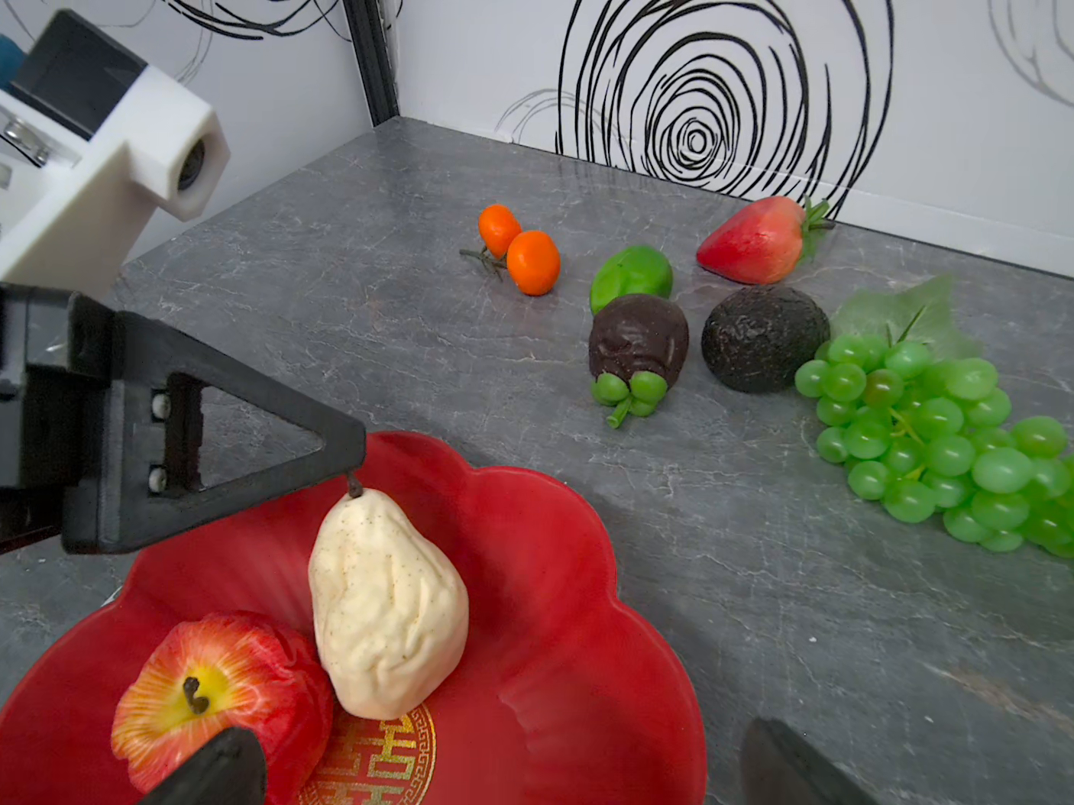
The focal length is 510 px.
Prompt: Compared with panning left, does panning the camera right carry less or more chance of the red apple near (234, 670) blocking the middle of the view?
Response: less

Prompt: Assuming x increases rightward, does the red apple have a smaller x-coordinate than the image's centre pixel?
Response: yes

